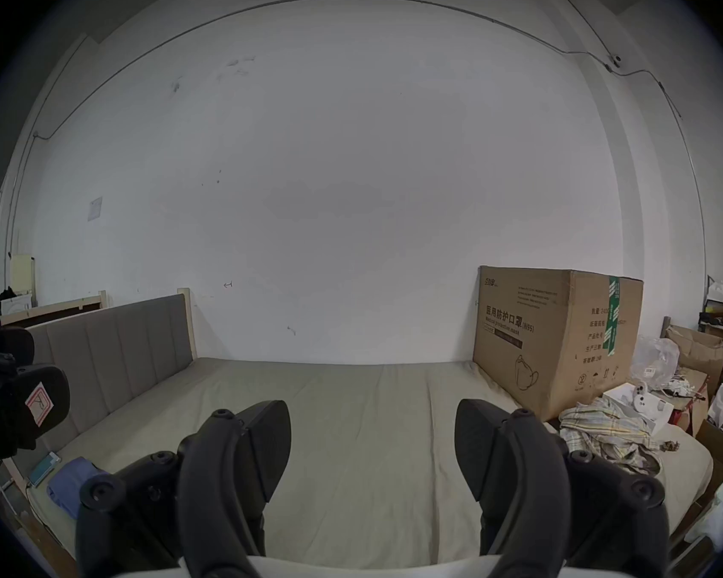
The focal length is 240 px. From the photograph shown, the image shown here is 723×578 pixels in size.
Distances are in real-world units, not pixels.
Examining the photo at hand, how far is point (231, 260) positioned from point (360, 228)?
65.1 centimetres

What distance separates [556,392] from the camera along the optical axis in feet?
1.798

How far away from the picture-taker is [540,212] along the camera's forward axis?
3.438 ft

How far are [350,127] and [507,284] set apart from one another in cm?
103.7

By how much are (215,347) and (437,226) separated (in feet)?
4.237

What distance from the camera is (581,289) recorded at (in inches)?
20.54

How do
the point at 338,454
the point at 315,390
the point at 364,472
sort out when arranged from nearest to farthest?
the point at 364,472, the point at 338,454, the point at 315,390

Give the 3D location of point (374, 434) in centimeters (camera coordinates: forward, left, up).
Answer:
(59.8, -3.3, -40.9)

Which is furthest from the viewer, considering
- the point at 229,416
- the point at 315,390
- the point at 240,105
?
the point at 240,105

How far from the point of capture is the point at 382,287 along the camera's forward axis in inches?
43.95

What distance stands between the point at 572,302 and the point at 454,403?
51.6 centimetres

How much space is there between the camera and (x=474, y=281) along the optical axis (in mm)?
1118

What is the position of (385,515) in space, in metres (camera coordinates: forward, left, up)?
(0.326, -0.042, -0.433)

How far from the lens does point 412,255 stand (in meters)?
1.105

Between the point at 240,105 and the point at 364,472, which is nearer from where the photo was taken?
the point at 364,472

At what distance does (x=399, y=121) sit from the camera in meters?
1.034

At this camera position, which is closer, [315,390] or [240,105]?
[315,390]

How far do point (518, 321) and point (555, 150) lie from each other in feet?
3.772

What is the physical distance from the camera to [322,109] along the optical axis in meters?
1.026

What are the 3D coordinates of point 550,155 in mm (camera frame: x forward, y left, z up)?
(1004, -1101, 816)

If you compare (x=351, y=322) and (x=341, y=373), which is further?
(x=351, y=322)

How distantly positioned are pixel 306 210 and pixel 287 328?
568 millimetres

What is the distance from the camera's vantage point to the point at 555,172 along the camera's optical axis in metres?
1.017
